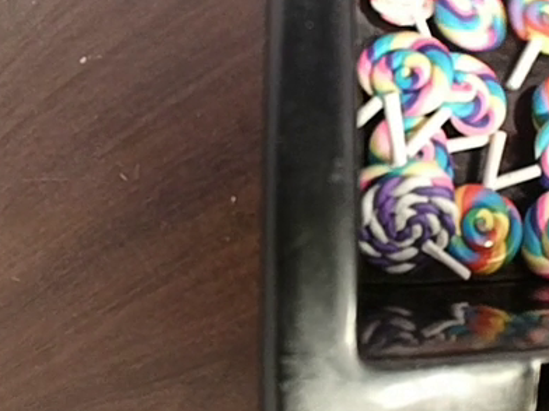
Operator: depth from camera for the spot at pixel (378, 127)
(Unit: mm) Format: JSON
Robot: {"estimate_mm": 117}
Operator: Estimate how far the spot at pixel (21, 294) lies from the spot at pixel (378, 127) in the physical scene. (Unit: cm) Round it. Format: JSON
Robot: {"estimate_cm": 16}
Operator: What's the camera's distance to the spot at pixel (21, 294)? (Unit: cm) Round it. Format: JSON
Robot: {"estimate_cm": 18}
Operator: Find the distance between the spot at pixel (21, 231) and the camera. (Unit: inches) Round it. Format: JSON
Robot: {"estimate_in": 7}
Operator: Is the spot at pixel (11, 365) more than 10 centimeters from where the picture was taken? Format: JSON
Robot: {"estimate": true}
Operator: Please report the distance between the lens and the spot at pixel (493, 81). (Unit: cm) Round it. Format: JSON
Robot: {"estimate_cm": 12}
